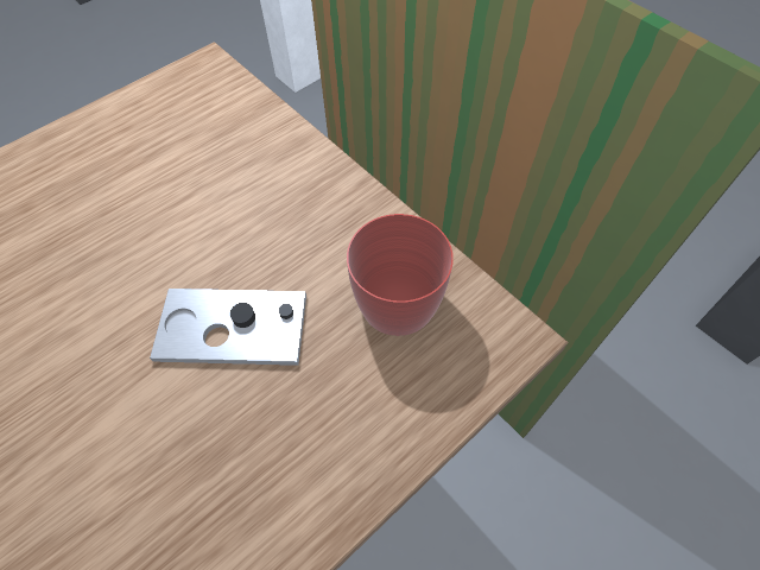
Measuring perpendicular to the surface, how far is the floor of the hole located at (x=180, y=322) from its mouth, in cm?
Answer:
0.6 centimeters.
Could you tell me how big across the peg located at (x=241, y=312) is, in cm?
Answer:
2.8 centimeters.
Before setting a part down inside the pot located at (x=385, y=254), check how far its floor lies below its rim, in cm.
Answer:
10.0 centimeters.
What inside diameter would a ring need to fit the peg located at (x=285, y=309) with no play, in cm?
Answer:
1.7 centimeters.
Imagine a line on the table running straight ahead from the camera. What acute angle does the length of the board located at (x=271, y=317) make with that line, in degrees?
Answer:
87°.
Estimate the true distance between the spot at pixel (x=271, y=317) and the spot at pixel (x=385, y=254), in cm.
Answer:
15.9 centimeters.
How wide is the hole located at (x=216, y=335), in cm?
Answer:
3.1 centimeters.
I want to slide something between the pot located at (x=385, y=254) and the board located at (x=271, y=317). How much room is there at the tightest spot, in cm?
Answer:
6.5 centimeters.
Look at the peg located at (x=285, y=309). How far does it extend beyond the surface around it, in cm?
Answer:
0.9 centimeters.
